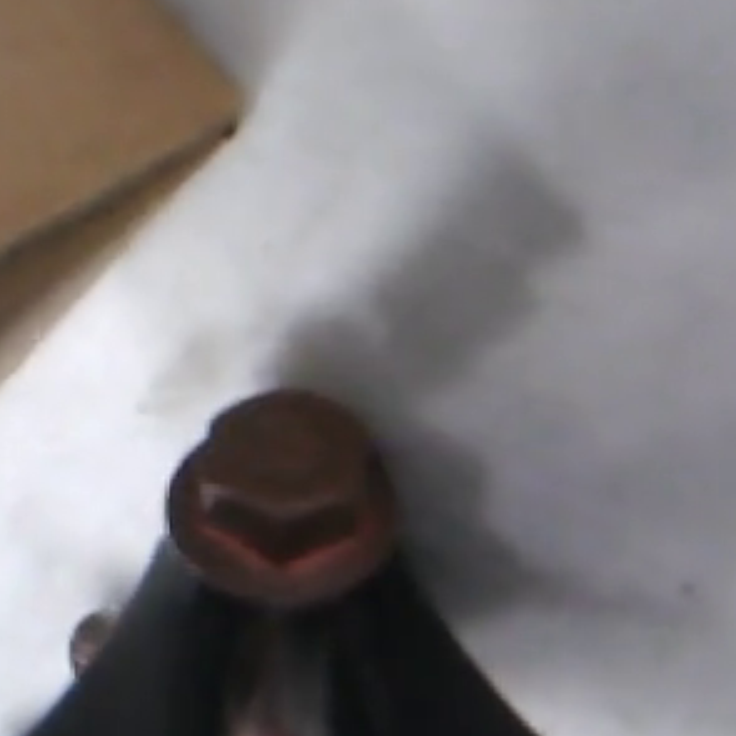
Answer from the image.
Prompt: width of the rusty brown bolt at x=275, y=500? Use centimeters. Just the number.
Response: 1.9

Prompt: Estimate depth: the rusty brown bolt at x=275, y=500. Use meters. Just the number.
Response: 0.100

